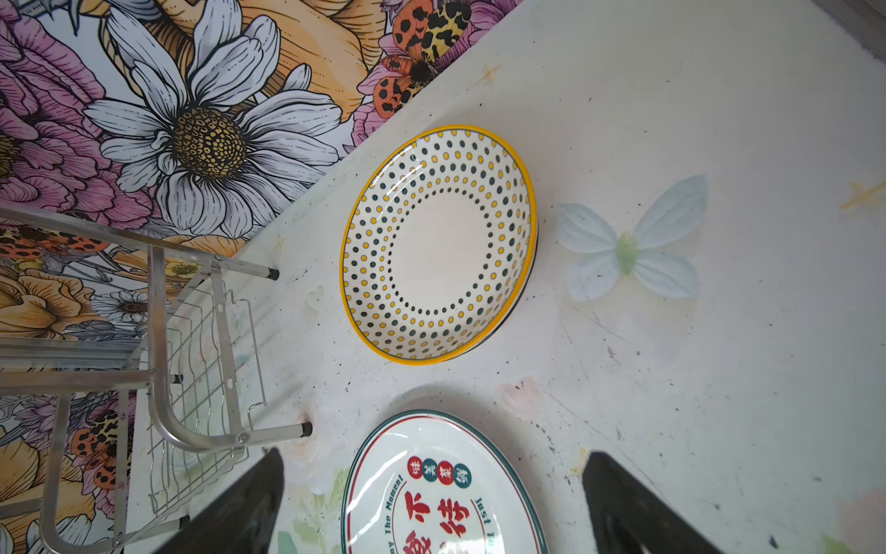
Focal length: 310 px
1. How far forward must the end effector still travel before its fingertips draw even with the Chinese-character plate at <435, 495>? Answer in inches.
4.5 inches or so.
